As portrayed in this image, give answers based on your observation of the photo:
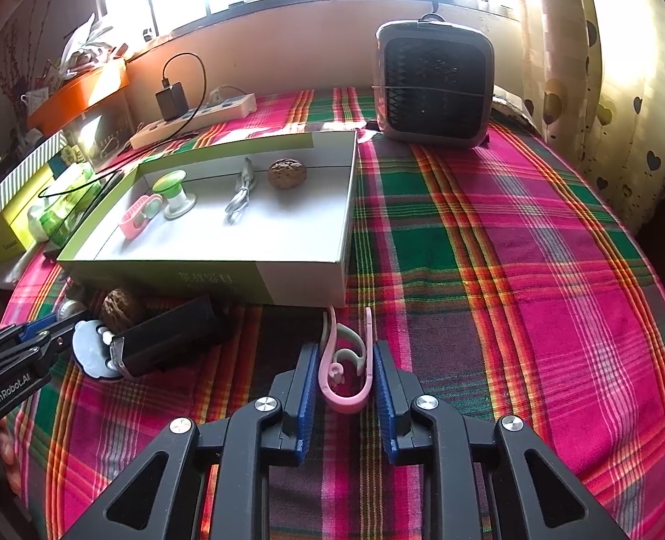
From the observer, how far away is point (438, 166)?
23.0 cm

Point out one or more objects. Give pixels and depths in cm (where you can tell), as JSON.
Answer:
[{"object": "white cable", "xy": [241, 196]}, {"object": "walnut", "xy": [288, 172], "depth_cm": 20.4}, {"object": "shallow green-white cardboard box", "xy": [298, 278], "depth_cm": 12.8}, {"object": "plaid cloth", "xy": [528, 245], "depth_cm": 16.1}, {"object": "pink U-shaped plastic clip", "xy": [346, 370], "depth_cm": 11.8}, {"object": "green-topped spool", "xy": [172, 190], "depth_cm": 20.6}]

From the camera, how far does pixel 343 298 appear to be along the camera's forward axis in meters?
0.137

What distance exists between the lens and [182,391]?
120 millimetres

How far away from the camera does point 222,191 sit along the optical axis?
232 mm

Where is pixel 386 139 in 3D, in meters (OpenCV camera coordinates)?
(0.055, -0.138, 0.273)

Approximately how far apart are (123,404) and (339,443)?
0.403ft

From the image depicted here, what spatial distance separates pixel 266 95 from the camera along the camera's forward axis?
0.490 metres

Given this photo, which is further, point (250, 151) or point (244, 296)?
point (250, 151)

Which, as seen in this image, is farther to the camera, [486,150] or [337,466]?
[486,150]

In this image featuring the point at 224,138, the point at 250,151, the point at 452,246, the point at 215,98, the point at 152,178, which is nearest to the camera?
the point at 452,246

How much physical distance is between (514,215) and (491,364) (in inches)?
5.01

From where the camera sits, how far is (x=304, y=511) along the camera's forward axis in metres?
0.082

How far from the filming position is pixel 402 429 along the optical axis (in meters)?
0.069

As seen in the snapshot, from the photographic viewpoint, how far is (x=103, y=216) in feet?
0.669

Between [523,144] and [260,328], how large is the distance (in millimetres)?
363

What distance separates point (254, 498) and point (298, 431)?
28 millimetres

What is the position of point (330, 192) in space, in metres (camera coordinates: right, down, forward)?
(-0.001, -0.059, 0.211)
